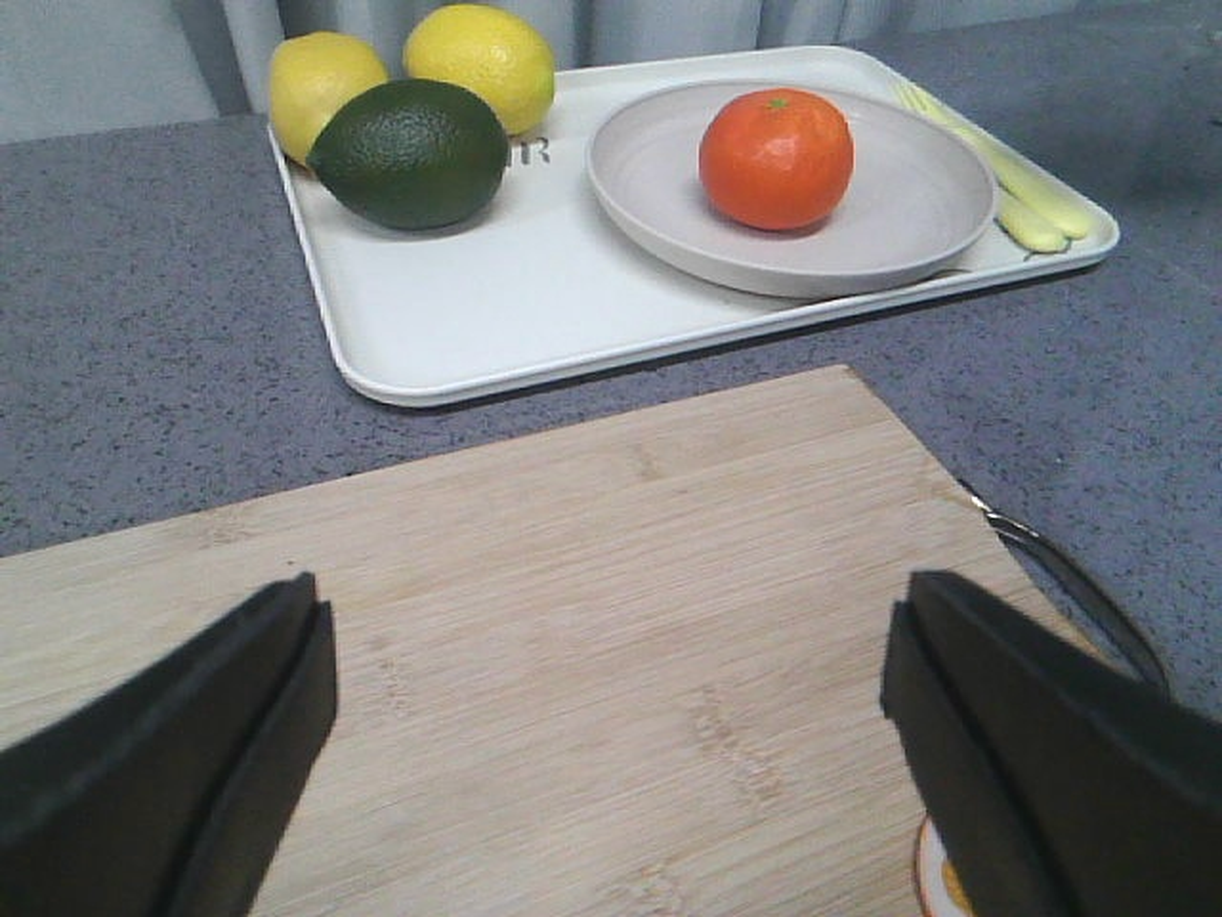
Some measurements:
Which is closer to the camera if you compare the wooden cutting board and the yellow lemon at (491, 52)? It's the wooden cutting board.
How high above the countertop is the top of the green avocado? It reaches 6.4 centimeters.
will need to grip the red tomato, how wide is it Approximately 6.9 centimeters.
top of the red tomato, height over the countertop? It reaches 6.3 centimeters.
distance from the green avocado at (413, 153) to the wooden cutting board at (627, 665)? It comes to 24.4 centimeters.
